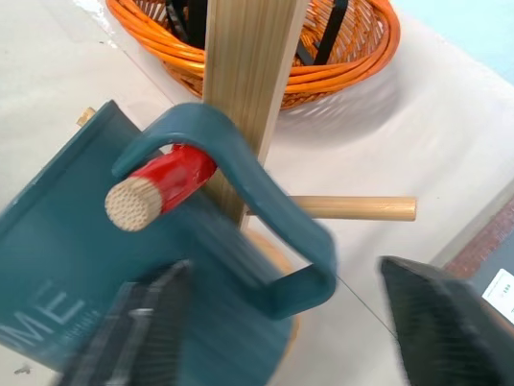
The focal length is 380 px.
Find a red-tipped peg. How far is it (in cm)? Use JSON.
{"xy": [155, 185], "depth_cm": 8.0}
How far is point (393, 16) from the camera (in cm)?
33.1
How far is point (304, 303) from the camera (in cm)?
13.0
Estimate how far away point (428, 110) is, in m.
0.385
